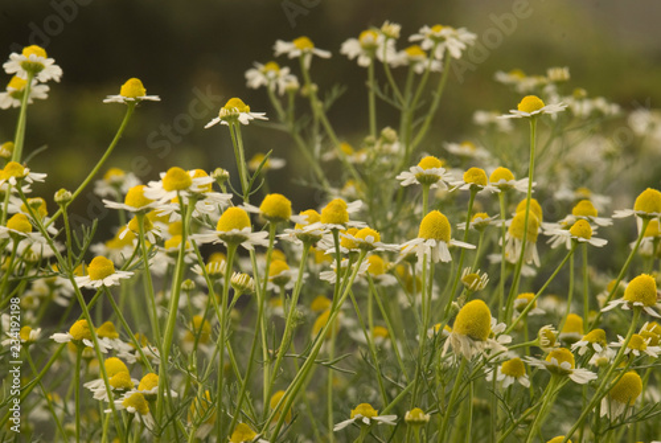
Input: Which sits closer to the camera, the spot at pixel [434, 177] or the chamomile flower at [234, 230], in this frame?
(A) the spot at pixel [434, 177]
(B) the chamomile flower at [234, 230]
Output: (B) the chamomile flower at [234, 230]
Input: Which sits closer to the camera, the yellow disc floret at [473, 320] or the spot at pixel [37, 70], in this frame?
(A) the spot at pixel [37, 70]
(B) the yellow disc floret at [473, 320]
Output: (B) the yellow disc floret at [473, 320]
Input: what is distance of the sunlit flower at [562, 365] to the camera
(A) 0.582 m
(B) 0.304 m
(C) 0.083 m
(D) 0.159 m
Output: (B) 0.304 m
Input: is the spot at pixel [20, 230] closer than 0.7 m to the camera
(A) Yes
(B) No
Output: (A) Yes
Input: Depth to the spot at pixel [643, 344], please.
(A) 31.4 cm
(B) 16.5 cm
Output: (A) 31.4 cm
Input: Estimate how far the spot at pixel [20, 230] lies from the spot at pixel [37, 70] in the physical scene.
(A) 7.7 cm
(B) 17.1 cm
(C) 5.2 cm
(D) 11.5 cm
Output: (A) 7.7 cm
